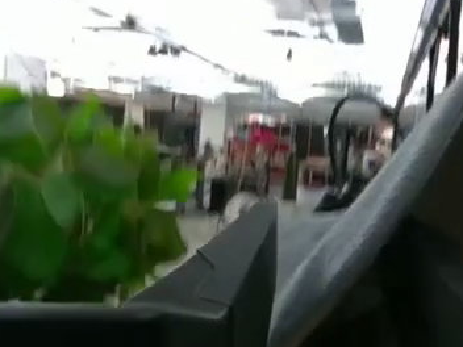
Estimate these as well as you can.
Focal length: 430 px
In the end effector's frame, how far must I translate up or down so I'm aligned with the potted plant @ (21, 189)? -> Move the gripper 2 cm down.
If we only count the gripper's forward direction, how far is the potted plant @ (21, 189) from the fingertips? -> Something like 7 cm.
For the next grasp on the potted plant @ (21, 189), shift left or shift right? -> Left, I think.
